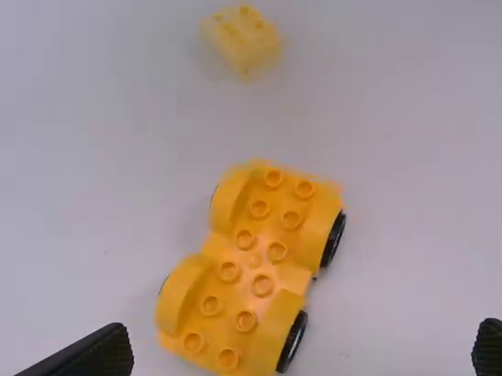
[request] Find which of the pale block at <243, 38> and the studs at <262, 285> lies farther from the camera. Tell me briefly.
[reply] Farther: the pale block
